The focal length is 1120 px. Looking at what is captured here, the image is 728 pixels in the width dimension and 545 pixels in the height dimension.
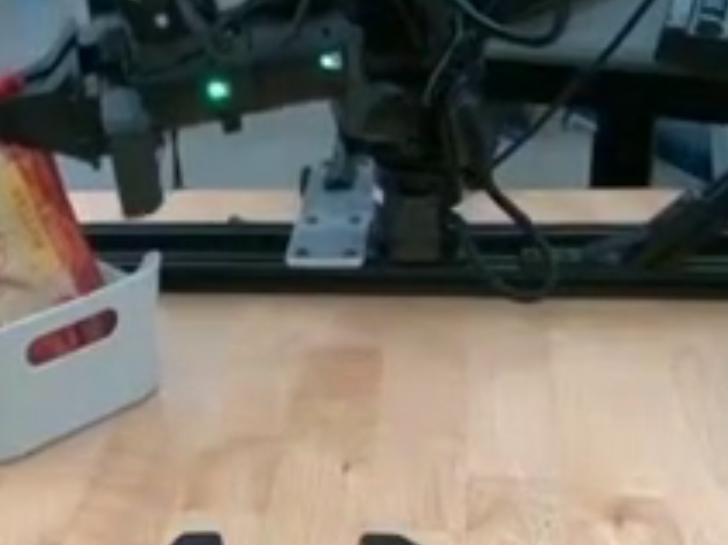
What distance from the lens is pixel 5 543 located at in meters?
0.504

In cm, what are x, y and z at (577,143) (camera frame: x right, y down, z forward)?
(18.8, -11.5, 107.7)

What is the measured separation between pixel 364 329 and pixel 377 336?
0.010 m

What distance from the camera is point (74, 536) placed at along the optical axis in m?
0.511

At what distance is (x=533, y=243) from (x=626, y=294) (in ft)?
0.227

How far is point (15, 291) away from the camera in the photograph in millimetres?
595

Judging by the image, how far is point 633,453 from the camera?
0.573m

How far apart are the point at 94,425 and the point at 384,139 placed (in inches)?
9.60

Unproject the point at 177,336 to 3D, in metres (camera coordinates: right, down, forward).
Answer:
(-0.117, 0.040, 0.688)

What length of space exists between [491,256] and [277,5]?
241 mm

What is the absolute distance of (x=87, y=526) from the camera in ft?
1.703

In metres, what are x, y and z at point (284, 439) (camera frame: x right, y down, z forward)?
(-0.043, 0.088, 0.585)

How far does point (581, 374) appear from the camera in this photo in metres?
0.642

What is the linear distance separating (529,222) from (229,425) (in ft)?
0.859

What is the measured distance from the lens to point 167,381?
2.101ft

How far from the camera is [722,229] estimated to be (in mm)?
721

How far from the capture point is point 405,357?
2.176ft
